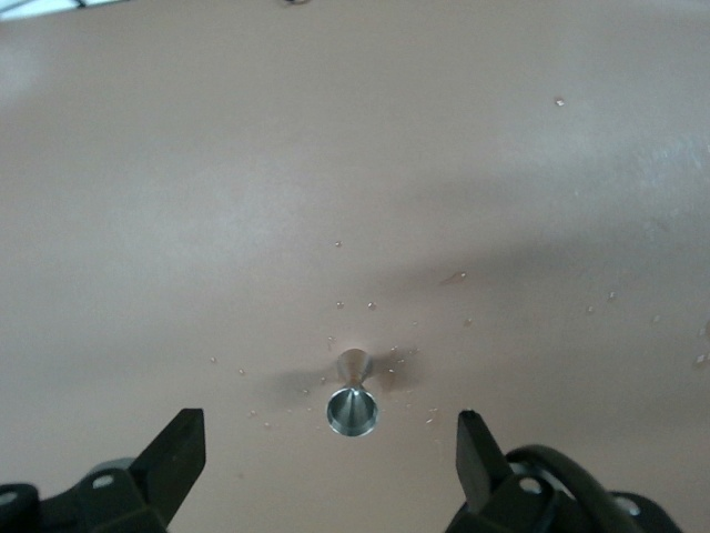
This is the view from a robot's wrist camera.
Find the distance between pixel x=90, y=478 and the camera. [millimeters] Roughly is fine. Just the number.
105
What is the distance between the camera and pixel x=680, y=508 in millimeters? Roughly is fine. Just the number.
526
How far is pixel x=314, y=249 from me, looking through this camera in millimeters? Roughly is fine. Just the number.
483
What is the distance between the camera and pixel x=519, y=323 in millimeters? Roughly is fine. Just the number.
494
